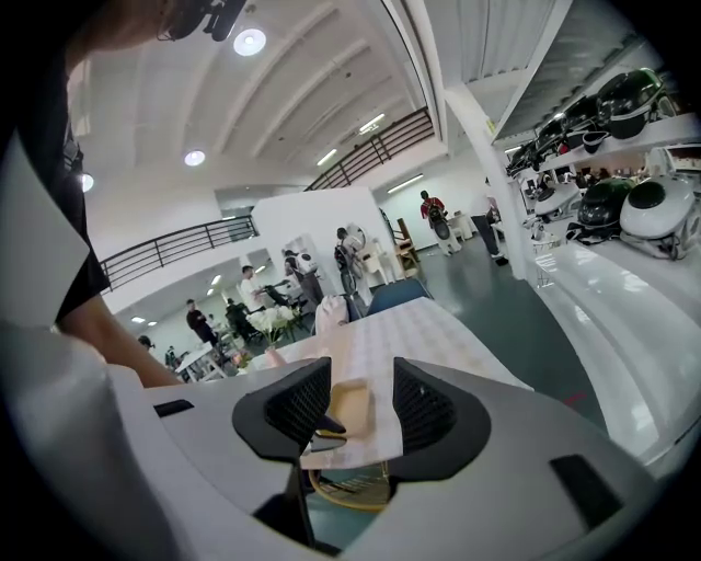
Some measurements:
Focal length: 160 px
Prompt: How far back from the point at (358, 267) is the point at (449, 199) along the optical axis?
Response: The point at (449, 199) is farther by 1.45m.

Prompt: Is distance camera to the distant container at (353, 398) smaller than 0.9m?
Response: yep

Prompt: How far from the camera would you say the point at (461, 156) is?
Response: About 3.64m from the camera.

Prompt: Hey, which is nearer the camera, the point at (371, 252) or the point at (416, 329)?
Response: The point at (416, 329) is closest.

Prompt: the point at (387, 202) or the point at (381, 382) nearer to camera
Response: The point at (381, 382) is nearer the lens.

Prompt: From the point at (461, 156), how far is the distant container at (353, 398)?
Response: I get 5.91m.

